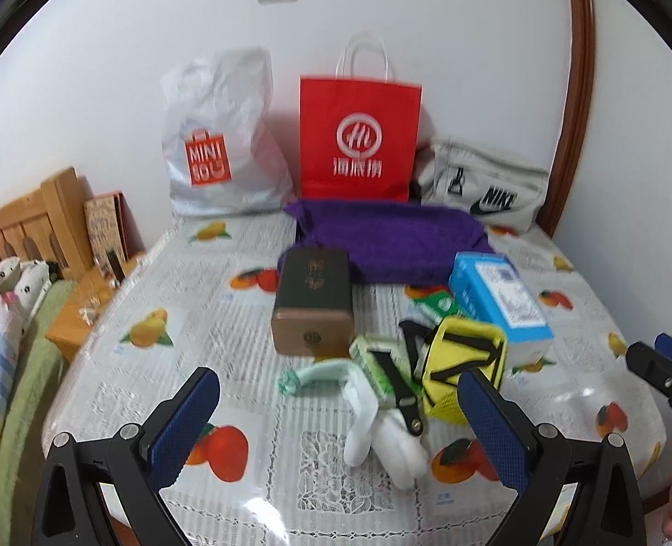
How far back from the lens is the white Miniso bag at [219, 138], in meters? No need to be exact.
0.42 m
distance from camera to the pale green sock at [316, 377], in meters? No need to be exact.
0.22 m
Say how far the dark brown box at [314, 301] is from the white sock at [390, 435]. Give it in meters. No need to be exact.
0.15 m
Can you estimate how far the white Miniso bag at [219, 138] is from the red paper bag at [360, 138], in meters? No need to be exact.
0.26 m
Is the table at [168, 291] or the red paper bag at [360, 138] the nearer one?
The table
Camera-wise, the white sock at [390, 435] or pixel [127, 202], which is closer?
The white sock at [390, 435]
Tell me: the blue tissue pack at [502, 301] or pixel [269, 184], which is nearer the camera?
The blue tissue pack at [502, 301]
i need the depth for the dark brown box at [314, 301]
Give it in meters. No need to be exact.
0.28 m
